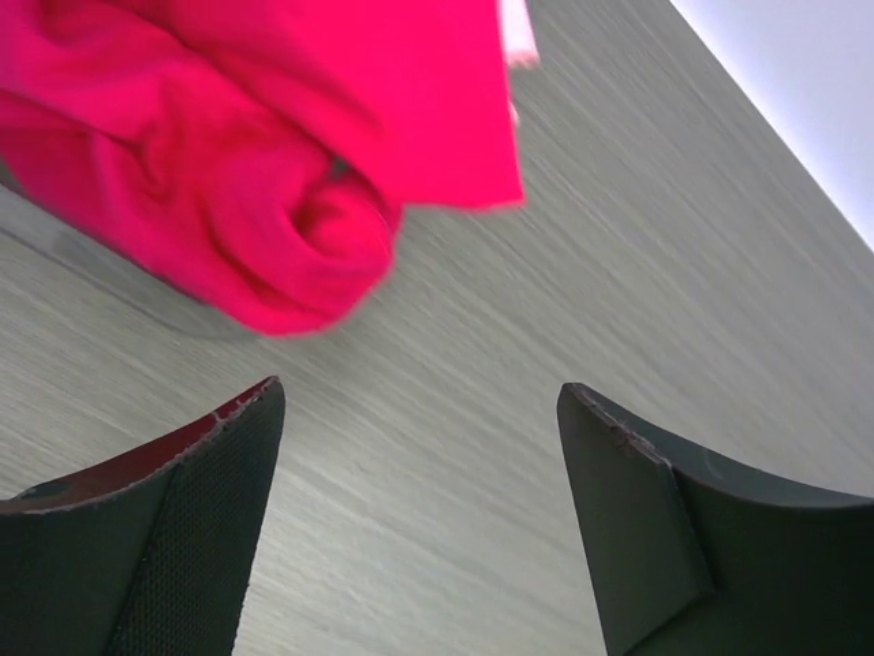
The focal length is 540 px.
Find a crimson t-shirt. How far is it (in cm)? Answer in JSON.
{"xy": [273, 192], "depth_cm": 20.3}
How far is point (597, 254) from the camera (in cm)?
40.0
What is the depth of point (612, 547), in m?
0.111
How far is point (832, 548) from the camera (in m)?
0.052
